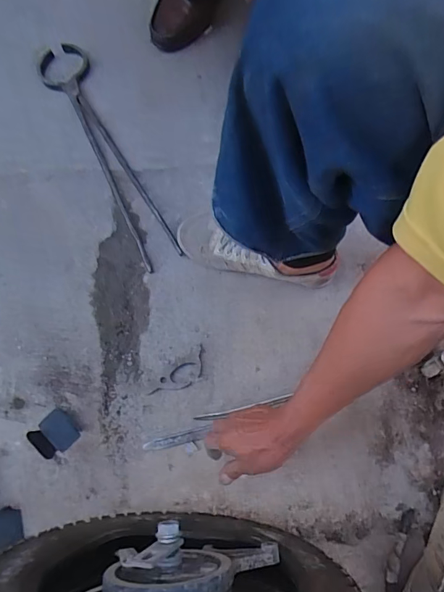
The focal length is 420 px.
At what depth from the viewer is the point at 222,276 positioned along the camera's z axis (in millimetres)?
744

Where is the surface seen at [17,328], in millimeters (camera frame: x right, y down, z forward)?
(-355, 58, 735)

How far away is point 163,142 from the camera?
0.806m

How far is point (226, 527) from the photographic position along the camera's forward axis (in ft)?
1.759

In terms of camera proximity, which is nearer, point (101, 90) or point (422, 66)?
point (422, 66)

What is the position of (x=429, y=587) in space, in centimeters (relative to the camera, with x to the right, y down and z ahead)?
(30.1, 42.4, 57.9)

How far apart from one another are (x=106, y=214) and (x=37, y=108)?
0.850 ft

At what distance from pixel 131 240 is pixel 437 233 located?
0.572 meters

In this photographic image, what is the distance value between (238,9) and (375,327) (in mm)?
723

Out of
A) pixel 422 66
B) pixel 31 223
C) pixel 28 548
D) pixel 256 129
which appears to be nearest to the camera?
pixel 422 66

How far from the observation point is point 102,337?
73.1cm

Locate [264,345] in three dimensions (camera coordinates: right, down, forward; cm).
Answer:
(7.4, 8.6, 72.1)

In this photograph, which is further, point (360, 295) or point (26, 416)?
point (26, 416)

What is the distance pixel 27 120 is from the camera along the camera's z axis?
0.831 m

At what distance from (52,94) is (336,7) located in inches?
29.50

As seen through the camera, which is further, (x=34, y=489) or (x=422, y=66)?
(x=34, y=489)

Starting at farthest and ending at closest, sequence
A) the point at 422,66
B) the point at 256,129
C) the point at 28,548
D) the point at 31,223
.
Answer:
the point at 31,223 > the point at 28,548 > the point at 256,129 > the point at 422,66

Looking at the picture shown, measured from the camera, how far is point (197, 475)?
670 mm

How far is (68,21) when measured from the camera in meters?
0.868

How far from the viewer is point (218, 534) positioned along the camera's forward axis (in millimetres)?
520

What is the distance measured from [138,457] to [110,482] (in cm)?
5.9

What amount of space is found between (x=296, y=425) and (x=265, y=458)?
2.86 inches

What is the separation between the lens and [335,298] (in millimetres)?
740
